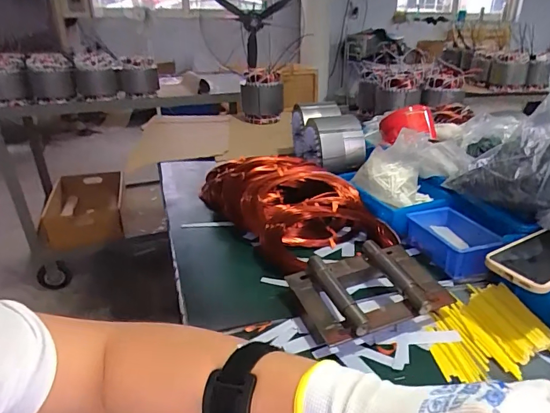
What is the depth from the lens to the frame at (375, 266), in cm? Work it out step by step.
Edge pixels: (302, 320), (430, 273)
Real size across the line of sight ≈ 18.7 cm
Apparent size = √((430 − 302)² + (320 − 273)²) = 136 px
Focal length ≈ 410 px
Depth = focal length × real size ÷ apparent size = 410 × 18.7 ÷ 136 = 56.4 cm
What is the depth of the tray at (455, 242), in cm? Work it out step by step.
Edge pixels: (407, 223), (487, 270)
Real size across the line of sight ≈ 15.3 cm
Apparent size = √((487 − 407)² + (270 − 223)²) = 93 px
Depth = focal length × real size ÷ apparent size = 410 × 15.3 ÷ 93 = 67.5 cm
